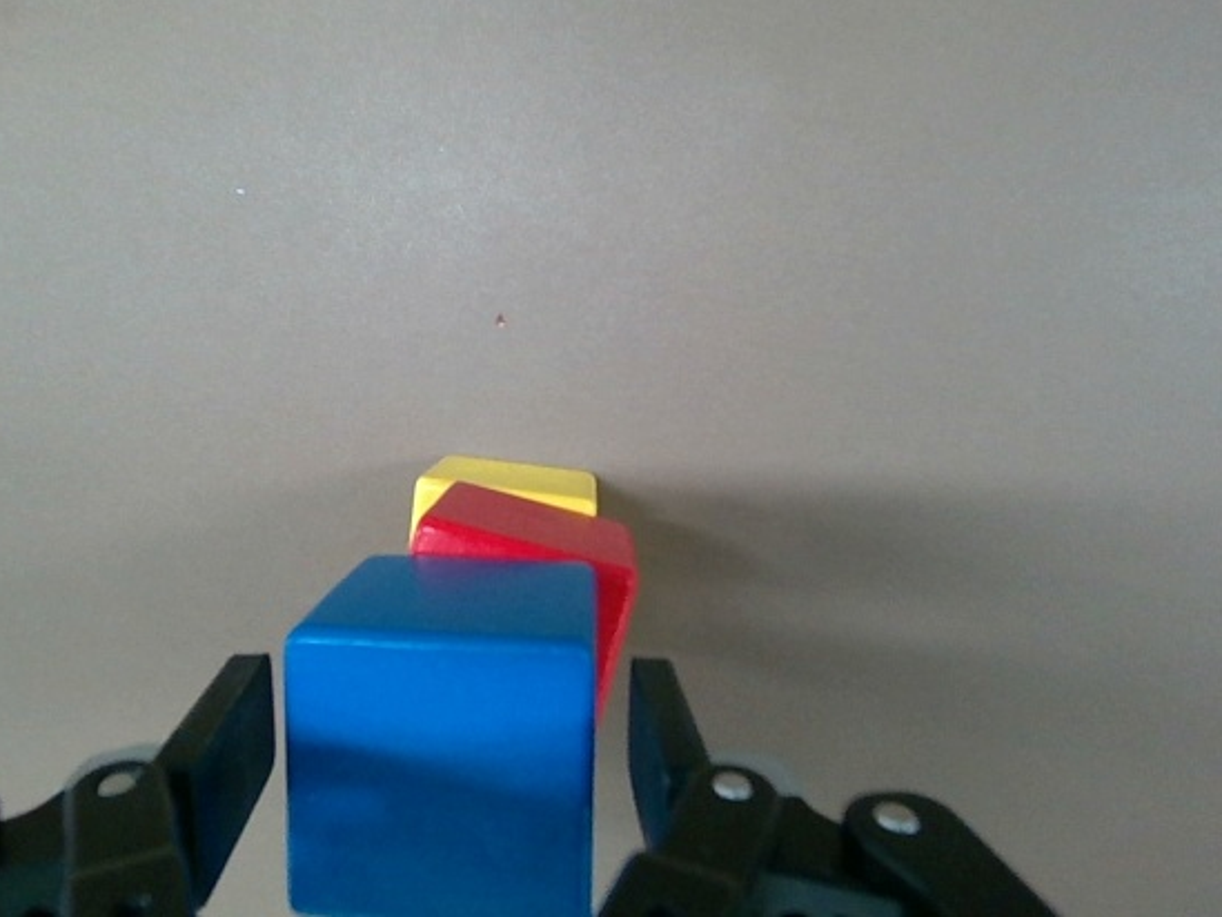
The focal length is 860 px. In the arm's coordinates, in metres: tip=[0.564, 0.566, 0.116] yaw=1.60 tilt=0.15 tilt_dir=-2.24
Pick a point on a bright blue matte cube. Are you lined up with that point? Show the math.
Bright blue matte cube: at (437, 677)
Where the gripper would land: (458, 699)
Error right in the picture ≈ 0.002 m
Error up in the picture ≈ 0.016 m
Picture right, in the arm's axes = (cos(yaw), sin(yaw)) = (cos(1.60), sin(1.60)) = (-0.029, 1.000)
Picture up, in the arm's axes = (-sin(yaw), cos(yaw)) = (-1.000, -0.029)
Move = error right × picture right + error up × picture up = 0.002 × (-0.029, 1.000) + 0.016 × (-1.000, -0.029) = (-0.016, 0.002) m
Goal = tip + move = (0.564, 0.566) + (-0.016, 0.002) = (0.548, 0.568) m
Length of the move = √((-0.016)² + 0.002²) = 0.016 m
Lined up (within 0.02 m)? 0.016 < 0.02, so yes
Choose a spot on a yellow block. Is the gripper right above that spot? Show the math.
Yellow block: at (566, 488)
Where the gripper would land: (458, 699)
Error right in the picture ≈ 0.017 m
Error up in the picture ≈ 0.028 m
Picture right, in the arm's axes = (cos(yaw), sin(yaw)) = (cos(1.60), sin(1.60)) = (-0.029, 1.000)
Picture up, in the arm's axes = (-sin(yaw), cos(yaw)) = (-1.000, -0.029)
Move = error right × picture right + error up × picture up = 0.017 × (-0.029, 1.000) + 0.028 × (-1.000, -0.029) = (-0.028, 0.016) m
Goal = tip + move = (0.564, 0.566) + (-0.028, 0.016) = (0.536, 0.582) m
Length of the move = √((-0.028)² + 0.016²) = 0.032 m
Lined up (within 0.02 m)? 0.032 ≥ 0.02, so no
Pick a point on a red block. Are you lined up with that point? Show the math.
Red block: at (481, 526)
Where the gripper would land: (458, 699)
Error right in the picture ≈ 0.002 m
Error up in the picture ≈ 0.030 m
Picture right, in the arm's axes = (cos(yaw), sin(yaw)) = (cos(1.60), sin(1.60)) = (-0.029, 1.000)
Picture up, in the arm's axes = (-sin(yaw), cos(yaw)) = (-1.000, -0.029)
Move = error right × picture right + error up × picture up = 0.002 × (-0.029, 1.000) + 0.030 × (-1.000, -0.029) = (-0.030, 0.001) m
Goal = tip + move = (0.564, 0.566) + (-0.030, 0.001) = (0.534, 0.567) m
Length of the move = √((-0.030)² + 0.001²) = 0.030 m
Lined up (within 0.02 m)? 0.030 ≥ 0.02, so no
